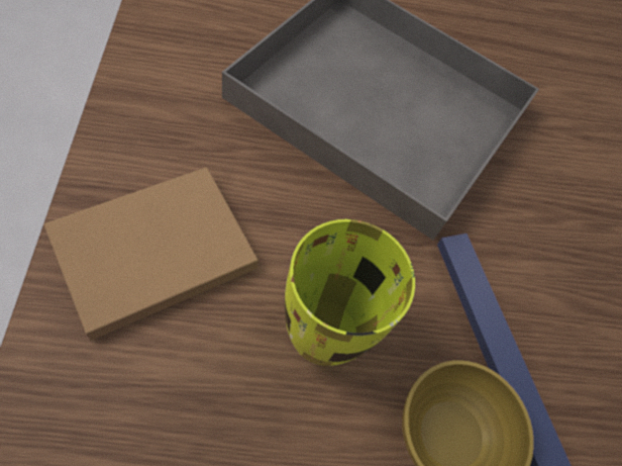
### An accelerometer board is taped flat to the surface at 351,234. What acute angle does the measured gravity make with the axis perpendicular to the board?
89°

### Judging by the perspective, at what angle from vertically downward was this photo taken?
30°

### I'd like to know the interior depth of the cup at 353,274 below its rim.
13.0 cm

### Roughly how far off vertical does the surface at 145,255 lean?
90°

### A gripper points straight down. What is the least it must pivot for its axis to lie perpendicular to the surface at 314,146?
90°

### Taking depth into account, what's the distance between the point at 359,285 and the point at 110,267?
22.4 cm

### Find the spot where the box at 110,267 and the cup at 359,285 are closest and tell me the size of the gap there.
5.3 cm

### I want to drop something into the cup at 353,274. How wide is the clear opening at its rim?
8.9 cm

